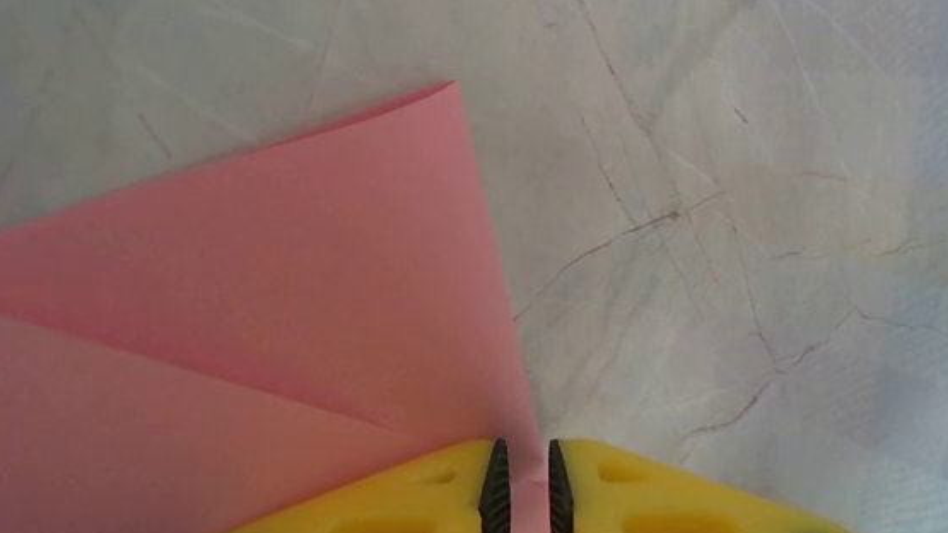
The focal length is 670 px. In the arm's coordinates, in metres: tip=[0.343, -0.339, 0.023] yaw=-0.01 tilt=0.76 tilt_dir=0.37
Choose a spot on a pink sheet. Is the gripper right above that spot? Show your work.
Pink sheet: at (224, 340)
Where the gripper would land: (508, 462)
Offset right in the image ≈ -0.036 m
Offset up in the image ≈ 0.028 m
Image right, in the arm's axes = (cos(yaw), sin(yaw)) = (cos(-0.01), sin(-0.01)) = (1.000, -0.010)
Image up, in the arm's axes = (-sin(yaw), cos(yaw)) = (0.010, 1.000)
Move = offset right * image right + offset up * image up = -0.036 * (1.000, -0.010) + 0.028 * (0.010, 1.000) = (-0.036, 0.028) m
Target = tip + move = (0.343, -0.339) + (-0.036, 0.028) = (0.307, -0.311) m
Length of the move = sqrt((-0.036)^2 + 0.028^2) = 0.046 m
Lined up (within 0.02 m)? 0.046 >= 0.02, so no
